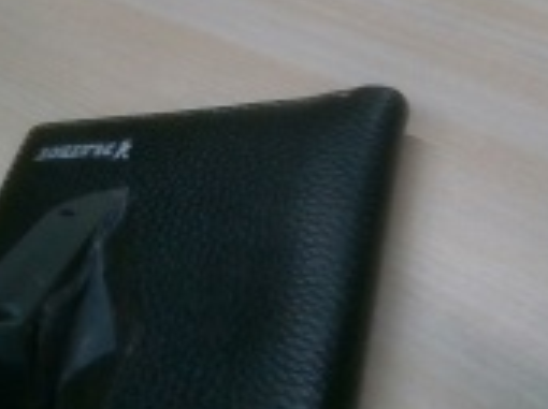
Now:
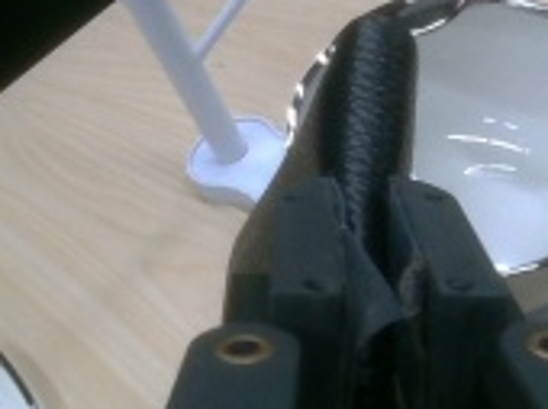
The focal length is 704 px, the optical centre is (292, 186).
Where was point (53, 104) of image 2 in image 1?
out of view
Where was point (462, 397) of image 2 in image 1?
on the gripper
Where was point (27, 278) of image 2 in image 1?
out of view
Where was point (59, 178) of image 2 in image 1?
out of view
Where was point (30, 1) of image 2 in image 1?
out of view
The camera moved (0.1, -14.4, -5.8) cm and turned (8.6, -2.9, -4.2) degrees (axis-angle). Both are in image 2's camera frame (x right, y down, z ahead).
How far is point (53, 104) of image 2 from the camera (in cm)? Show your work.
Match in image 1: out of view, so can't triangulate
Depth by eye ≈ 55.4 cm
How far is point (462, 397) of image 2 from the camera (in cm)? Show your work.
Match in image 1: it moves with the camera, so can't triangulate
Depth by eye ≈ 8.0 cm
